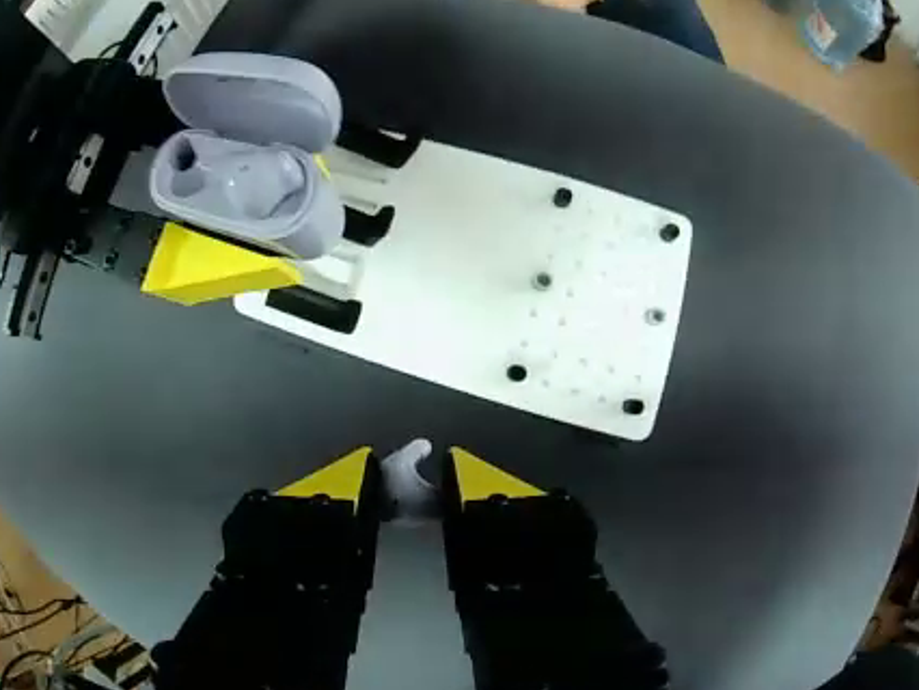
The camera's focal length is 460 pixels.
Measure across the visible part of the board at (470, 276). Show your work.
Actual span: about 15.9 cm
Edge pixels: (438, 383), (506, 160)
Span in the image = sqrt((506 - 438)^2 + (383 - 160)^2) = 233 px
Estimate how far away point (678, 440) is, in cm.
26.4
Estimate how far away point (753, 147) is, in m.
0.300
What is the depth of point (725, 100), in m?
0.312
